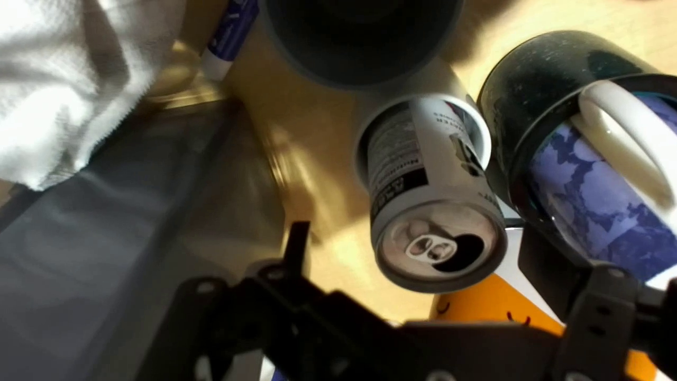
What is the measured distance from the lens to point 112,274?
0.156 metres

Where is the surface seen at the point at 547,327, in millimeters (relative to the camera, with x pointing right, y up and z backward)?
(116, -77, -220)

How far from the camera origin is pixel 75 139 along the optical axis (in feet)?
0.616

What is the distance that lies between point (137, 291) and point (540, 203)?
0.223 meters

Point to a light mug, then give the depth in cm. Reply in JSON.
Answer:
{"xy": [478, 124], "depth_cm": 22.1}

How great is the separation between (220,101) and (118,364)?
20.8 cm

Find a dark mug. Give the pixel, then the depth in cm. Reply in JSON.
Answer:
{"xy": [560, 69], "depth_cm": 23.3}

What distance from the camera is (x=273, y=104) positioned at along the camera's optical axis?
0.962ft

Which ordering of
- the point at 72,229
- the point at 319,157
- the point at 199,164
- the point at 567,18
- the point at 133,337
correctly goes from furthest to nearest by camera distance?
the point at 319,157, the point at 567,18, the point at 199,164, the point at 72,229, the point at 133,337

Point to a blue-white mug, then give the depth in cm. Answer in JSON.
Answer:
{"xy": [587, 180], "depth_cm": 20.3}

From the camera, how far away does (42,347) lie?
0.131 meters

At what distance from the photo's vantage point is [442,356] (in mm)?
80

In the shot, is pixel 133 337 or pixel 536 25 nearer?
pixel 133 337

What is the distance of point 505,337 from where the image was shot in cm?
9.1

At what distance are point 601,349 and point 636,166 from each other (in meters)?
0.146

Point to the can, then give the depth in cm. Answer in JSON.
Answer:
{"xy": [449, 180], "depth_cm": 17.4}

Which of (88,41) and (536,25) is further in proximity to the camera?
(536,25)

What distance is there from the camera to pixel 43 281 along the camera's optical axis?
15.5cm

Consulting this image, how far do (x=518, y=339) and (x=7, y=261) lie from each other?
0.651ft

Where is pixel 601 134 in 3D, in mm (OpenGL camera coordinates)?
(135, 29, -202)

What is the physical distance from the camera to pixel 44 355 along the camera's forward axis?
128 millimetres
